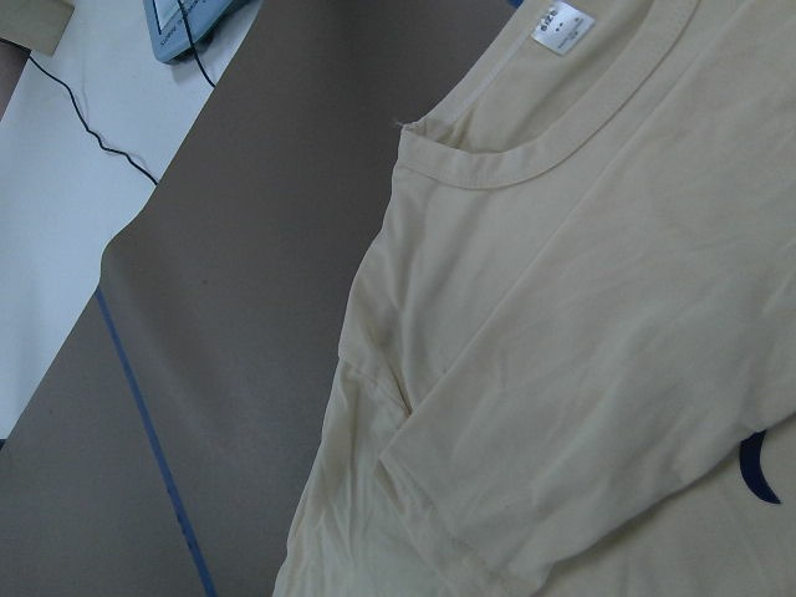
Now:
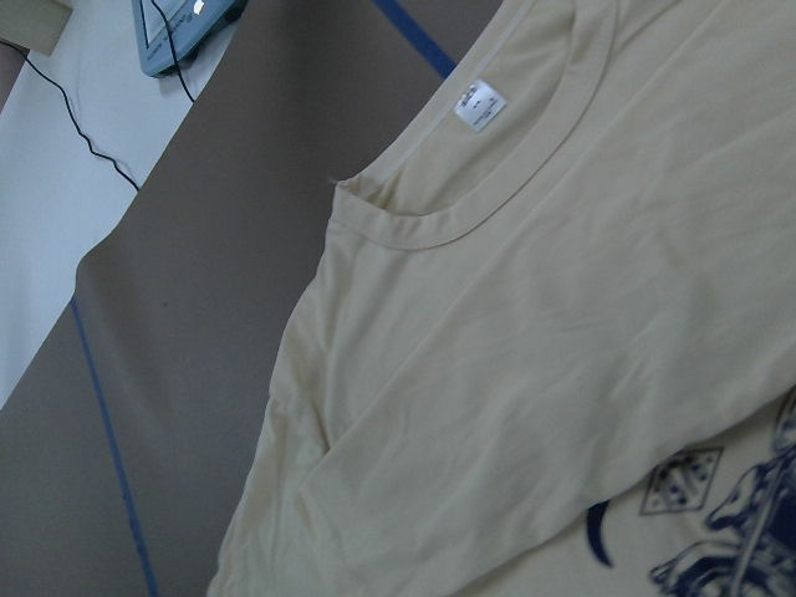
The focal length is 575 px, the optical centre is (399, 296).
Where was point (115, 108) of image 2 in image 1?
[125, 101]
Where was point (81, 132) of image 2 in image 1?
[89, 129]
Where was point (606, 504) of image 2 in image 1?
[763, 435]
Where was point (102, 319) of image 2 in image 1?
[134, 305]
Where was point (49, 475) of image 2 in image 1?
[80, 477]
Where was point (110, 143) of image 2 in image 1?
[121, 137]
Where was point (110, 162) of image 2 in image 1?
[122, 156]
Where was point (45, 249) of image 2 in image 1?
[55, 252]
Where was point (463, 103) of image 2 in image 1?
[543, 28]
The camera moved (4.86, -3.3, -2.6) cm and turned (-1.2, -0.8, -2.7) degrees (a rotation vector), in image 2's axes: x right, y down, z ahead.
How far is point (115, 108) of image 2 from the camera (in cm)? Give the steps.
Same point in image 1: (125, 101)
Lens distortion: small
Corrected for the turn = (125, 101) rotated by (1.2, 0.8, 2.7) degrees = (143, 76)
Parallax in y = 76 - 108 = -32 px
Pixels from centre = 76 - 296 = -220 px
Depth = (focal length * move down - pixels from centre * move ahead) / parallax = (575 * (-3.3) - (-220) * (-2.6)) / (-32) = (-1897.5 - 572) / (-32) = -2469.5 / (-32) = 77.2 cm
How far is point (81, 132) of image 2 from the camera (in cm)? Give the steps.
Same point in image 1: (89, 129)
Lens distortion: small
Corrected for the turn = (89, 129) rotated by (1.2, 0.8, 2.7) degrees = (106, 103)
Parallax in y = 103 - 132 = -29 px
Pixels from centre = 103 - 296 = -193 px
Depth = (focal length * move down - pixels from centre * move ahead) / parallax = (575 * (-3.3) - (-193) * (-2.6)) / (-29) = (-1897.5 - 501.8) / (-29) = -2399.3 / (-29) = 82.7 cm
